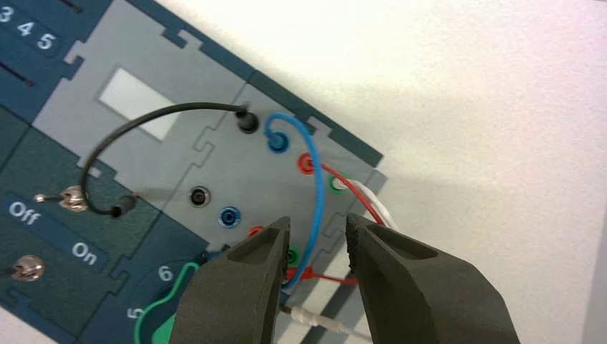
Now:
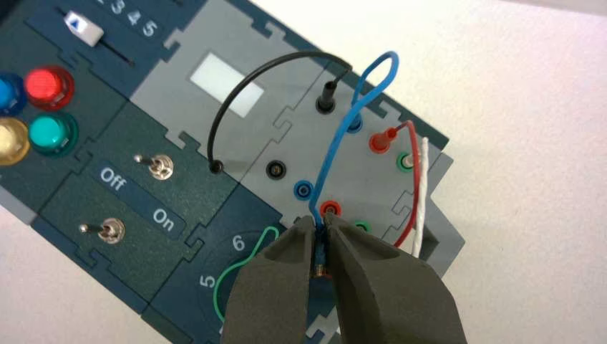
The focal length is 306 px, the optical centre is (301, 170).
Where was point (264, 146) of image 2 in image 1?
[185, 171]
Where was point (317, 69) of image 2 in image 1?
[238, 81]
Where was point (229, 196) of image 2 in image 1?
[152, 225]
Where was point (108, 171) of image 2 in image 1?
[18, 205]
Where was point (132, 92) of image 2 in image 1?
[34, 116]
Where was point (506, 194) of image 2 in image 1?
[457, 193]
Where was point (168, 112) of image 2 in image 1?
[78, 137]
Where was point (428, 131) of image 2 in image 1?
[360, 148]
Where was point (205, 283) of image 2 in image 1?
[133, 315]
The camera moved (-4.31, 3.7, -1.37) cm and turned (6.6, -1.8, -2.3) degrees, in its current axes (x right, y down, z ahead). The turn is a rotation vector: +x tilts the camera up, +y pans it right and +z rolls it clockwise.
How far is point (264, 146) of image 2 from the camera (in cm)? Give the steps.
Same point in image 1: (185, 171)
Lens distortion: small
Without the rotation = (185, 171) rotated by (-6.6, 1.8, 2.3) degrees = (195, 202)
Disparity in x = 195 - 264 = -69 px
Pixels from centre = 195 - 301 = -106 px
Depth = (focal length · move right - pixels from centre · move ahead) / disparity = (306 · (-4.31) - (-106) · (-1.37)) / (-69) = (-1318.86 - 145.22) / (-69) = -1464.08 / (-69) = 21.2 cm
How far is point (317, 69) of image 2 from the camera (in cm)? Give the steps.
Same point in image 1: (238, 81)
Lens distortion: small
Without the rotation = (238, 81) rotated by (-6.6, 1.8, 2.3) degrees = (252, 116)
Disparity in x = 252 - 317 = -65 px
Pixels from centre = 252 - 301 = -49 px
Depth = (focal length · move right - pixels from centre · move ahead) / disparity = (306 · (-4.31) - (-49) · (-1.37)) / (-65) = (-1318.86 - 67.13) / (-65) = -1385.99 / (-65) = 21.3 cm
